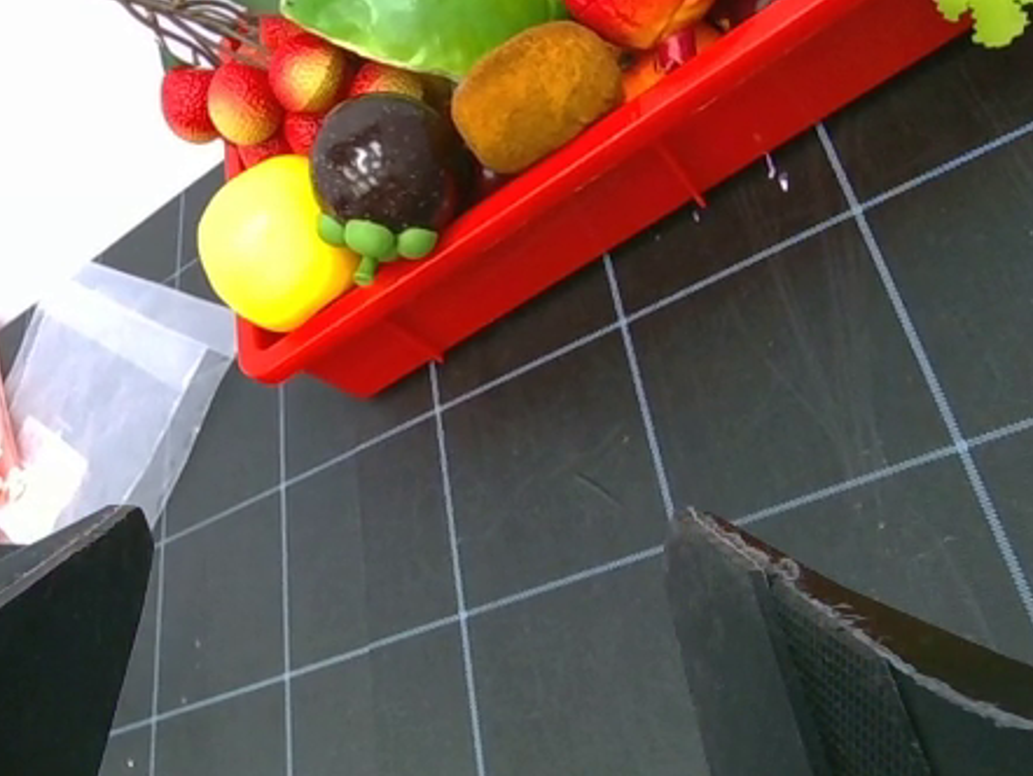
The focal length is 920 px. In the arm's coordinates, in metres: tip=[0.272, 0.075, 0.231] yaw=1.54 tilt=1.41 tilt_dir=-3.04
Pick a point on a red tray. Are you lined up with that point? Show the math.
Red tray: pixel (861, 19)
Where the gripper would land, going straight down: (828, 731)
Error right in the picture: about 0.077 m
Error up in the picture: about 0.232 m
Picture right, in the arm's axes = (cos(yaw), sin(yaw)) = (cos(1.54), sin(1.54)) = (0.031, 1.000)
Picture up, in the arm's axes = (-sin(yaw), cos(yaw)) = (-1.000, 0.031)
Move = error right * picture right + error up * picture up = 0.077 * (0.031, 1.000) + 0.232 * (-1.000, 0.031) = (-0.230, 0.084) m
Target = tip + move = (0.272, 0.075) + (-0.230, 0.084) = (0.042, 0.159) m
Length of the move = sqrt((-0.230)^2 + 0.084^2) = 0.245 m
Lined up (within 0.02 m)? 0.245 >= 0.02, so no
